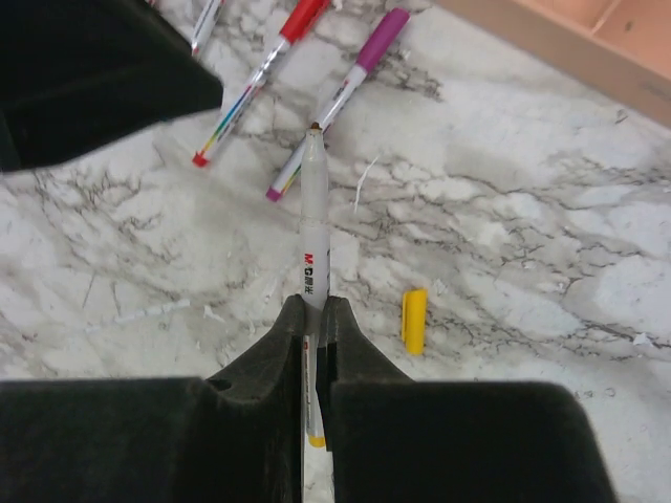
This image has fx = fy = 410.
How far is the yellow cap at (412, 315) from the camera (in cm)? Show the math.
Physical size ~ 4.0 cm
Edge pixels: (410, 352), (415, 289)
Size in pixels = sqrt((415 - 410)**2 + (352 - 289)**2) = 63 px
Depth = focal length * physical size / size in pixels = 410 * 4.0 / 63 = 26.0 cm
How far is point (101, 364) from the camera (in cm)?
30.8
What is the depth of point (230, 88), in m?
0.28
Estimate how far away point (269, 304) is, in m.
0.28
